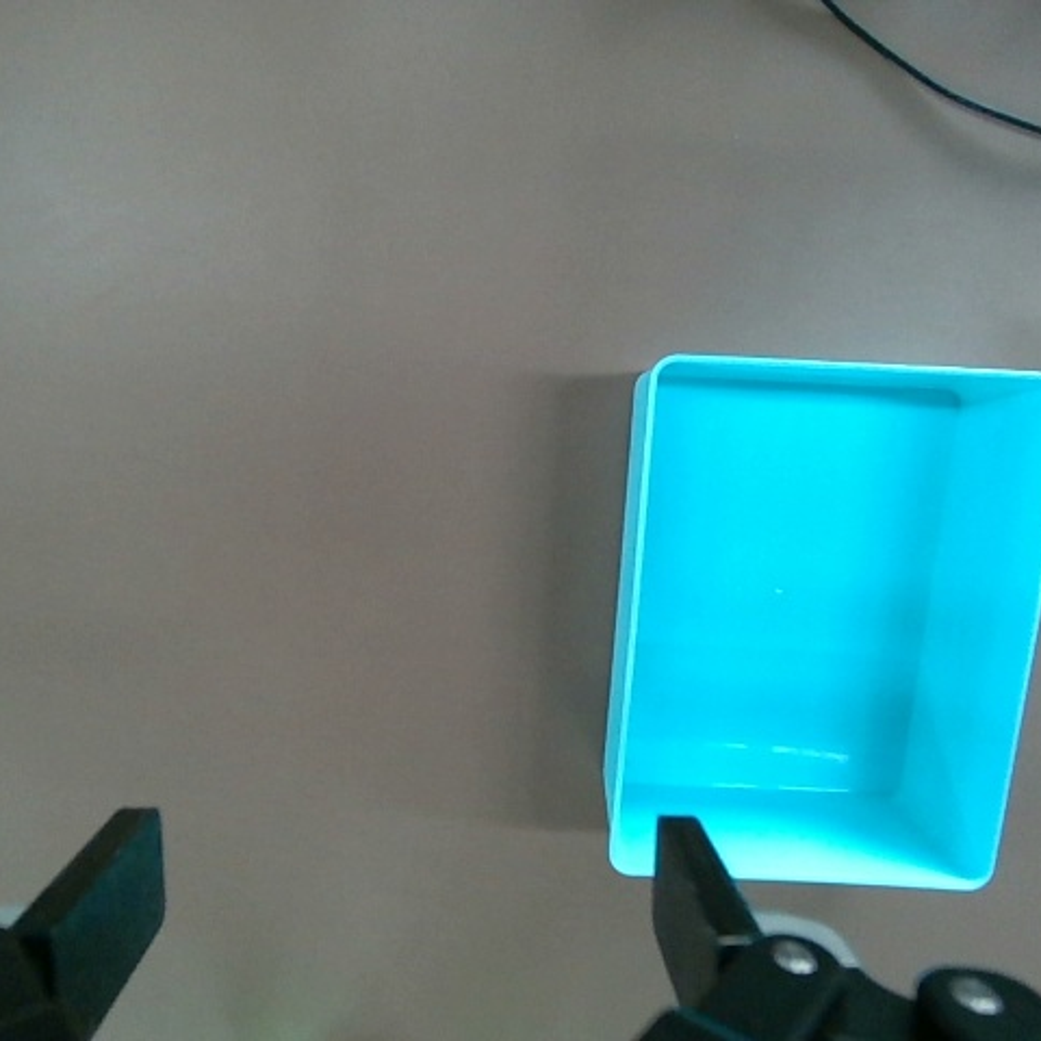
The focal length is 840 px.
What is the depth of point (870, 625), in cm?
59.8
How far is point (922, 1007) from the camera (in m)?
0.098
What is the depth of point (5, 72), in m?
0.542
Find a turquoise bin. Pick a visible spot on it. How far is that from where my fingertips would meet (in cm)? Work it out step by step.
Where the fingertips would meet: at (416, 829), depth ≈ 16.4 cm
Turquoise bin: at (840, 525), depth ≈ 58.5 cm
Forward = object depth - fingertip depth = 58.5 - 16.4 = 42.1 cm
Right of the fingertips ≈ 26.9 cm
Down from the fingertips ≈ -5.8 cm
Straight-line distance = sqrt(forward^2 + right^2 + down^2) = sqrt(42.1^2 + 26.9^2 + (-5.8)^2) = 50.3 cm
